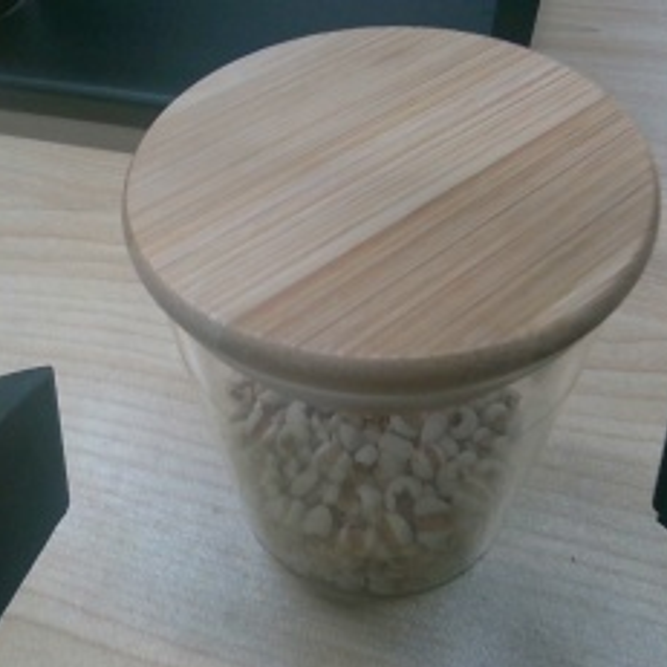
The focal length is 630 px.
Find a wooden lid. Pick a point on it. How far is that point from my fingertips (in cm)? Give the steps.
Where the fingertips would meet: at (352, 383), depth ≈ 11.2 cm
Wooden lid: at (394, 194), depth ≈ 7.4 cm
Forward = object depth - fingertip depth = 7.4 - 11.2 = -3.8 cm
Right of the fingertips ≈ 0.2 cm
Down from the fingertips ≈ -2.4 cm
Total distance = sqrt(forward^2 + right^2 + down^2) = sqrt((-3.8)^2 + 0.2^2 + (-2.4)^2) = 4.5 cm
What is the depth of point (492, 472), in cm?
8.9
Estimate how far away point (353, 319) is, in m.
0.063
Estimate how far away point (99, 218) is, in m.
0.201
